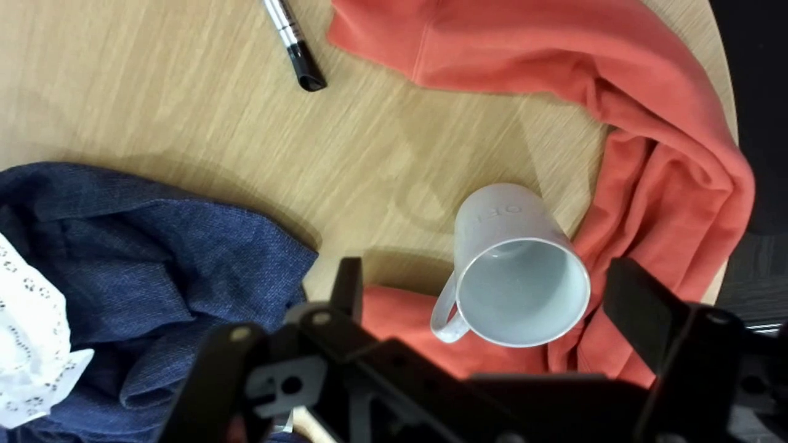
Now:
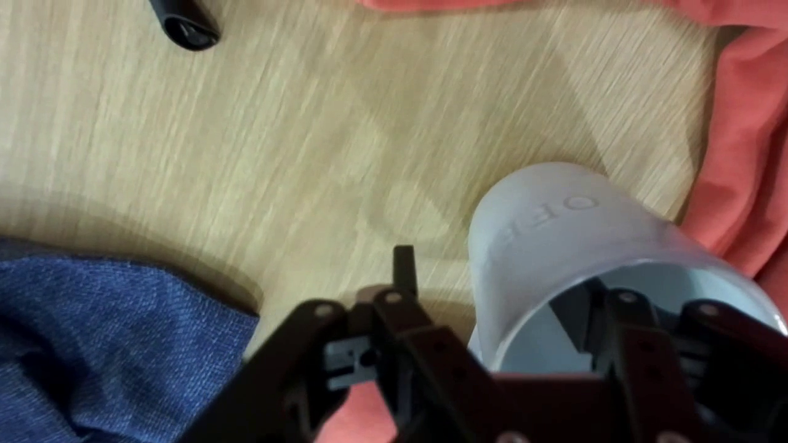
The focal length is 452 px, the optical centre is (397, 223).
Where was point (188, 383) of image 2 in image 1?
[269, 289]
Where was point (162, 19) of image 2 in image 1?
[299, 76]
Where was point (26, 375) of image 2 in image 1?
[167, 272]
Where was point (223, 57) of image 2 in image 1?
[325, 97]
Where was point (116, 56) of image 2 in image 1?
[260, 86]
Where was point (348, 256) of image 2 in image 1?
[379, 223]
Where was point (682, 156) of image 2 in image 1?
[585, 189]
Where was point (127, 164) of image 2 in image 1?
[252, 149]
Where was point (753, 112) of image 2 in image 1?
[622, 170]
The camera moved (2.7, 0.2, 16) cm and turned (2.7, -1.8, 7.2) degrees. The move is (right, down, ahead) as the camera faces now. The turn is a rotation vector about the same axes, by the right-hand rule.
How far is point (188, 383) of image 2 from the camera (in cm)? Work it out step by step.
Match in image 1: (269, 289)
Lens distortion: small
Corrected for the turn = (269, 289) rotated by (-2.7, 1.8, -7.2) degrees = (294, 325)
Shift in x = 294 - 188 = 106 px
Pixels from centre = 294 - 397 = -103 px
Depth = (focal length · move right - pixels from centre · move ahead) / shift = (452 · 2.7 - (-103) · 16) / 106 = (1220.4 - (-1648)) / 106 = 2868.4 / 106 = 27.1 cm
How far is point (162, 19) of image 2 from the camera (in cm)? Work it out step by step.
Match in image 1: (299, 76)
Lens distortion: small
Corrected for the turn = (299, 76) rotated by (-2.7, 1.8, -7.2) degrees = (299, 112)
Shift in x = 299 - 162 = 137 px
Pixels from centre = 299 - 397 = -98 px
Depth = (focal length · move right - pixels from centre · move ahead) / shift = (452 · 2.7 - (-98) · 16) / 137 = (1220.4 - (-1568)) / 137 = 2788.4 / 137 = 20.4 cm
